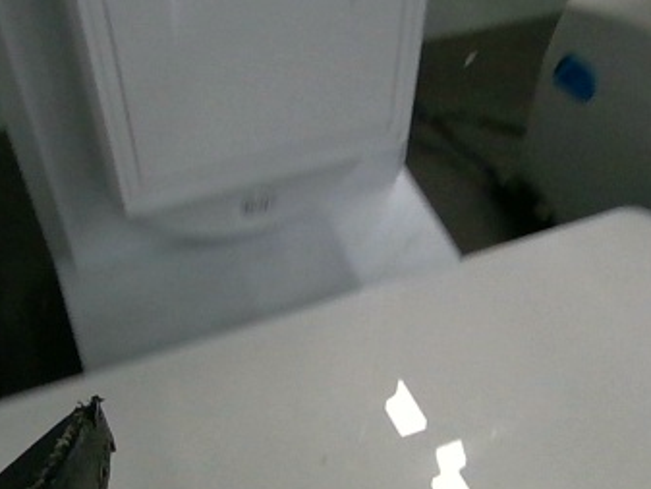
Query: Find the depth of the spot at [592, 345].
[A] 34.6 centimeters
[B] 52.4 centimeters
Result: [A] 34.6 centimeters
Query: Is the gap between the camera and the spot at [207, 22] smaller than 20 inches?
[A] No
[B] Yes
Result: [B] Yes
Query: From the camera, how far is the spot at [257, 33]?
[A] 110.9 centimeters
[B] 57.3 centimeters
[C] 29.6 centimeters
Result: [C] 29.6 centimeters
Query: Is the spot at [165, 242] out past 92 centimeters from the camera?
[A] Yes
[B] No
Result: [B] No
